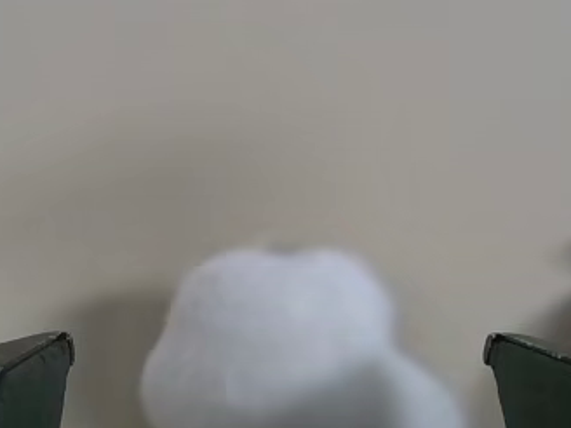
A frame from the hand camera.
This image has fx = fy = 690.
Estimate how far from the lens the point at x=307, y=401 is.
115 mm
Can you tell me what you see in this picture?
I see an out-of-focus, rounded white object at the bottom centre against a plain greyish-beige surface, with a dark gripper fingertip at each lower corner.
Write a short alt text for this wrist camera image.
A blurry, soft-looking white object on a plain pale surface, seen between two dark gripper fingers.
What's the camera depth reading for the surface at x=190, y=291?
124 mm
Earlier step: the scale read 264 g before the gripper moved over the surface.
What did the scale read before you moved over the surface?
264 g
